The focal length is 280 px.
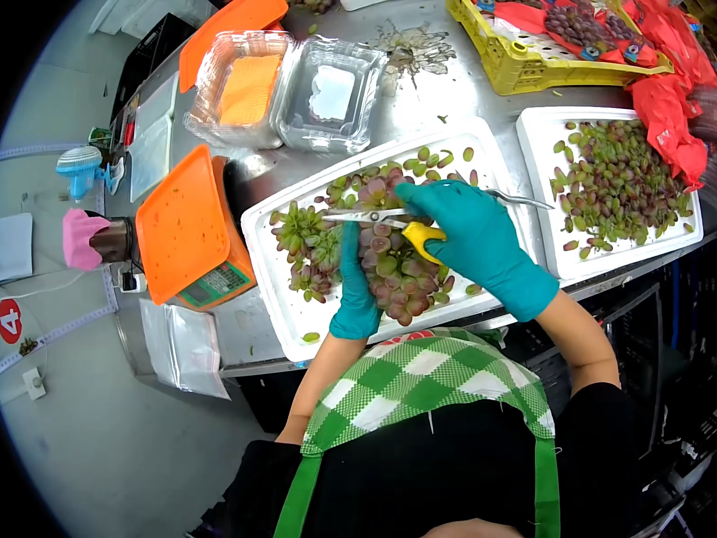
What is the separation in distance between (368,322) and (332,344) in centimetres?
5.5

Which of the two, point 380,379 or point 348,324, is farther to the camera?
point 348,324

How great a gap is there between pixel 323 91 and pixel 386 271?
1.021 feet

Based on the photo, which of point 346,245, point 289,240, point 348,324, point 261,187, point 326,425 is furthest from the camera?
point 261,187

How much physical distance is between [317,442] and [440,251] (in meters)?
0.192

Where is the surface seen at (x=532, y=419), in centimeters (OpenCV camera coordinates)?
(12.3, 11.1, 14.9)

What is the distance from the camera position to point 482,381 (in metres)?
0.165

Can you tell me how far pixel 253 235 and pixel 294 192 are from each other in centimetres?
11.4

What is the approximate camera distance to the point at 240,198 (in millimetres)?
544

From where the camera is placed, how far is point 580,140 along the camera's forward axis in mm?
336

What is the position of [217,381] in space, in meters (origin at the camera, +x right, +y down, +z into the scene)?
(-0.376, 0.282, 0.606)

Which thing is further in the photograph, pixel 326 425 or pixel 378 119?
pixel 378 119

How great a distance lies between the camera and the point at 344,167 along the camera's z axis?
1.408ft

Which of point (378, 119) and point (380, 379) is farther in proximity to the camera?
point (378, 119)

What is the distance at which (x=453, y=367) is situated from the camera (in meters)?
0.192

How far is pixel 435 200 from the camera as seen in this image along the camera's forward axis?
0.213m

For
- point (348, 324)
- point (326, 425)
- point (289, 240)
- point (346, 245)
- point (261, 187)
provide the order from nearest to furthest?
1. point (326, 425)
2. point (346, 245)
3. point (348, 324)
4. point (289, 240)
5. point (261, 187)

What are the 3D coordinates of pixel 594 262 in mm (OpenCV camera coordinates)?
(416, -15, 357)

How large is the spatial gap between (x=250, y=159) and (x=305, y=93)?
0.748 feet

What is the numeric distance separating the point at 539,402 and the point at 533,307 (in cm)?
8.8

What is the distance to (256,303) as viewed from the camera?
56.6cm

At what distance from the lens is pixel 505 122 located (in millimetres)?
395

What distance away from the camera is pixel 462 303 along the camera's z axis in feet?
1.350
